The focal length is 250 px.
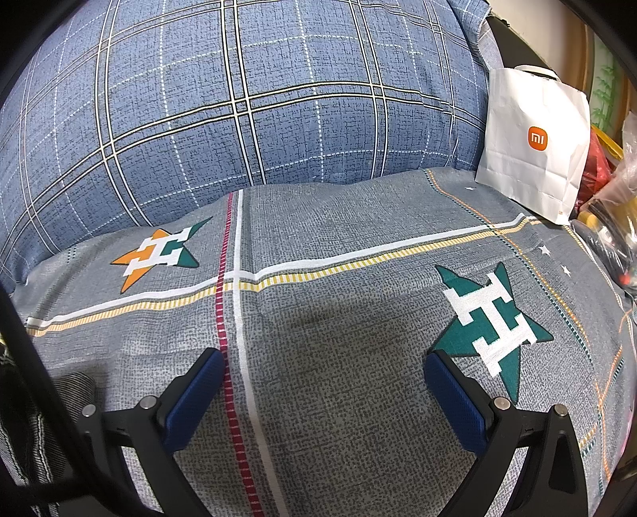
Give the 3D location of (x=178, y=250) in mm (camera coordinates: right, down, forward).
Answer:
(-119, -23, 178)

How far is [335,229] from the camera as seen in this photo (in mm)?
187

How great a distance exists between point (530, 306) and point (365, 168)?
24.3 cm

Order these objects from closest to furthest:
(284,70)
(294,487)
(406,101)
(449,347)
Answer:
(294,487)
(449,347)
(284,70)
(406,101)

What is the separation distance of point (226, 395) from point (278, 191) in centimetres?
20.3

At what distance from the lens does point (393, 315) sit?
132 millimetres

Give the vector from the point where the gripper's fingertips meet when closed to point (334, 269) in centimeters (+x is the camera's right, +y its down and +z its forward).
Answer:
(0.7, -4.2, 2.7)

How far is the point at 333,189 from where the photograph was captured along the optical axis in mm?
244

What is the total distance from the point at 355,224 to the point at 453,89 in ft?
0.99

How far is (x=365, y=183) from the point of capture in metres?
0.25

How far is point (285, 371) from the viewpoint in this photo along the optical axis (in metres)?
0.11

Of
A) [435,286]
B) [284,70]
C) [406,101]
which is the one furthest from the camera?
[406,101]

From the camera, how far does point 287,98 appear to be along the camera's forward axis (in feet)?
0.67

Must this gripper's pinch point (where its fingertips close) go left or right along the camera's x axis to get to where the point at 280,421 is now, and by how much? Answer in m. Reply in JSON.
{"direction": "left", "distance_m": 0.020}

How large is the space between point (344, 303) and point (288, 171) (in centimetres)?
18.8

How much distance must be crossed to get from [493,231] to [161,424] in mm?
274

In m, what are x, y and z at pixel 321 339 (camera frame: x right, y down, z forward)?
(-0.001, 0.031, 0.122)

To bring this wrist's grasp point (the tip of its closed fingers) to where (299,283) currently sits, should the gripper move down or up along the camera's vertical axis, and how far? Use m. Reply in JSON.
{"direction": "up", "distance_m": 0.033}

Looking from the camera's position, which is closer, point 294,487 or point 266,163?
point 294,487

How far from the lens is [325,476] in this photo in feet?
0.25

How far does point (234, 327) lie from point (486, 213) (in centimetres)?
26.8

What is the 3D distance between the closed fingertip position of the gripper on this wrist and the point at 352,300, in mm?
30

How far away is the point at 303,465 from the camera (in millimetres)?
81

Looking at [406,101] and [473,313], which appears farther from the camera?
[406,101]

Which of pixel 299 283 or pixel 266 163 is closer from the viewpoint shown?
pixel 299 283

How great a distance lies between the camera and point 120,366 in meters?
0.10

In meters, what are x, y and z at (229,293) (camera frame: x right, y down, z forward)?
(-0.056, 0.009, 0.140)
